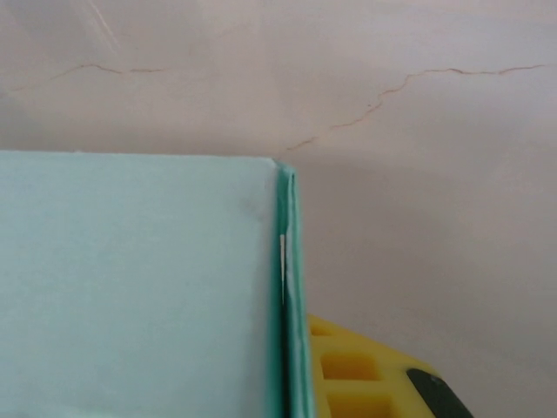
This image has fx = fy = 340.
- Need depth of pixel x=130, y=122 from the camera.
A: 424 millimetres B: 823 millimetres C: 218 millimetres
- C
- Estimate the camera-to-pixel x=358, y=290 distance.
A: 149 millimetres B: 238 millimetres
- A
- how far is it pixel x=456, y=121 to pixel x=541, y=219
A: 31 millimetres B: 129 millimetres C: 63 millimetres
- C
